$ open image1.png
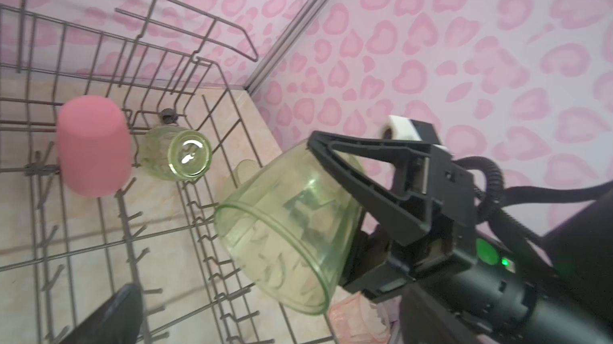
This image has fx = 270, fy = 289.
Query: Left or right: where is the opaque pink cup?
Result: left
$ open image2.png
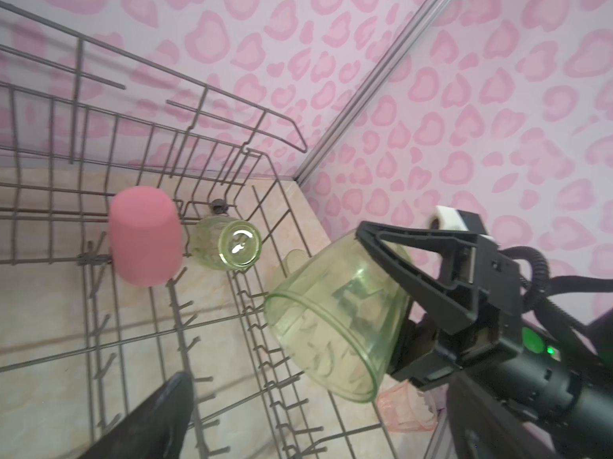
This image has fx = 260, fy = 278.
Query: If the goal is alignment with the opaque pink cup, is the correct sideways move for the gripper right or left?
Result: left
